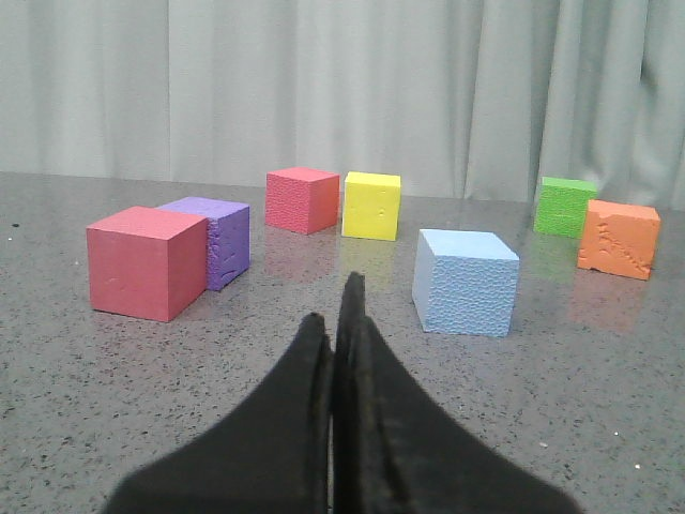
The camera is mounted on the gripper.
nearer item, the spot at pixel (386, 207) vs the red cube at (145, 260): red cube at (145, 260)
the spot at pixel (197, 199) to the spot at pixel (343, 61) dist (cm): 37.9
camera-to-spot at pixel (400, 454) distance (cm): 6.2
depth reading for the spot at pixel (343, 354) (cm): 10.8
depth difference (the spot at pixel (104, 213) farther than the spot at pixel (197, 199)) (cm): 14.6
